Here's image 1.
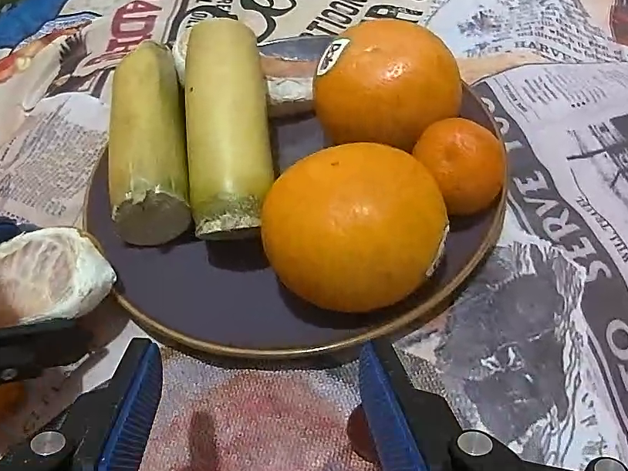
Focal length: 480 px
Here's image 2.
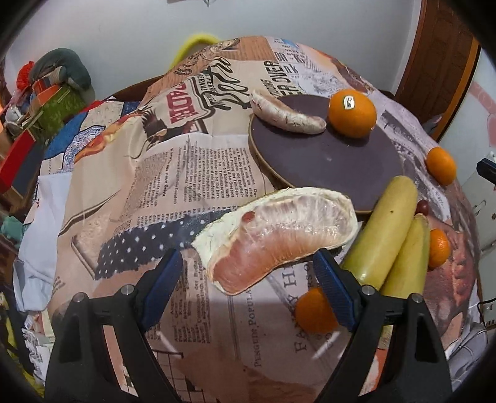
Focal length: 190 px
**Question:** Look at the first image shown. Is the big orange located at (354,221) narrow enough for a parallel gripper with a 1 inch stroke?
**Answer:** no

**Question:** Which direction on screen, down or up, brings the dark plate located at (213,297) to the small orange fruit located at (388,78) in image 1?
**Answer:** up

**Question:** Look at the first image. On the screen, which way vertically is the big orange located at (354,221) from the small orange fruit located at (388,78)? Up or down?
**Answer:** down

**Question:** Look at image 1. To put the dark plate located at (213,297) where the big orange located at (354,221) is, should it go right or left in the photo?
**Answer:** right

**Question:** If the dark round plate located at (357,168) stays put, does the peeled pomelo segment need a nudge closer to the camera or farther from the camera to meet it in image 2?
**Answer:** farther

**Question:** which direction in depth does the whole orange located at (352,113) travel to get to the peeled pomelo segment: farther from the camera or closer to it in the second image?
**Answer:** closer

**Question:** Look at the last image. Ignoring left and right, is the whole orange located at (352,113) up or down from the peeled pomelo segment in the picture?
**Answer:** up

